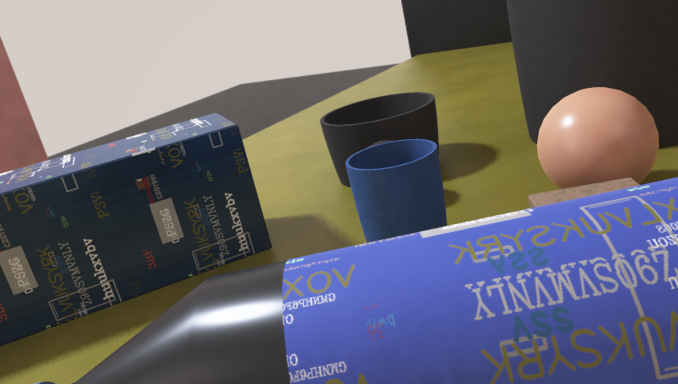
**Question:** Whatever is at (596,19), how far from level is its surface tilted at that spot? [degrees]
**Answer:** 89

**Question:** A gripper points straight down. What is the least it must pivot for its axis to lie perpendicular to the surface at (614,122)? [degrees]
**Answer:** 52

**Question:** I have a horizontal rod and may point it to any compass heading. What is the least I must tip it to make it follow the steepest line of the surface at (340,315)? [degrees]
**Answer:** 31

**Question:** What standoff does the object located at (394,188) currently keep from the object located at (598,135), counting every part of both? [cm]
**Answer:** 5.6

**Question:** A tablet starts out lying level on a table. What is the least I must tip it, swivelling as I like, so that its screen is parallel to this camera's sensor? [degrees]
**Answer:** 71

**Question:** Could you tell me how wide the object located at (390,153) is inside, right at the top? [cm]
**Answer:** 4.1

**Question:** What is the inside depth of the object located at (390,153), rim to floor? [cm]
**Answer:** 4.3

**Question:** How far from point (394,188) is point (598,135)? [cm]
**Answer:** 10.0

